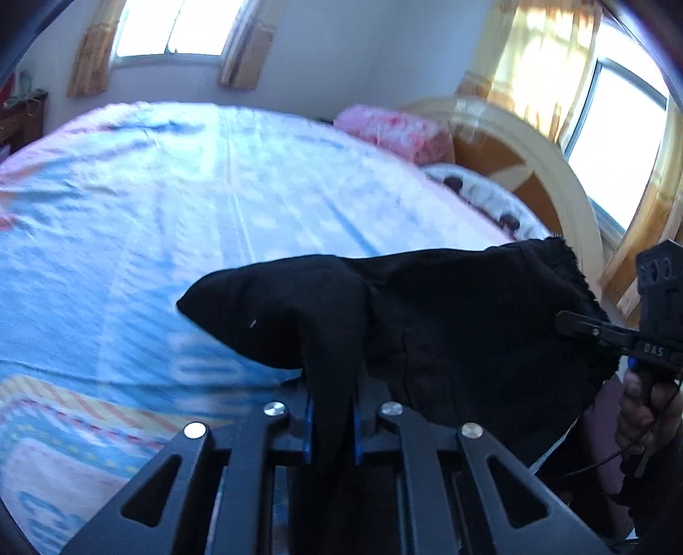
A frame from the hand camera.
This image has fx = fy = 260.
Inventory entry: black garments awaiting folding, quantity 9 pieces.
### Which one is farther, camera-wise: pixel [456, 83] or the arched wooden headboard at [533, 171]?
pixel [456, 83]

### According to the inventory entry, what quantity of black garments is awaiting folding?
The inventory entry lists 9 pieces awaiting folding.

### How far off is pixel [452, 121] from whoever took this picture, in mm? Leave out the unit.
1166

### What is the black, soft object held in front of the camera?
It is a piece of black fabric that appears to be a garment.

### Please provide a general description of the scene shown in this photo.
The photo shows a bedroom with a large bed covered by a mainly light blue patterned sheet, with a curved headboard and a pink bundle at its far side. Black gripper jaws in the foreground are at a piece of black fabric, while a hand at the right holds another gripping device. Daylight enters through two windows with yellowish-brown curtains.

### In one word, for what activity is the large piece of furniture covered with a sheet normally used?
Sleeping

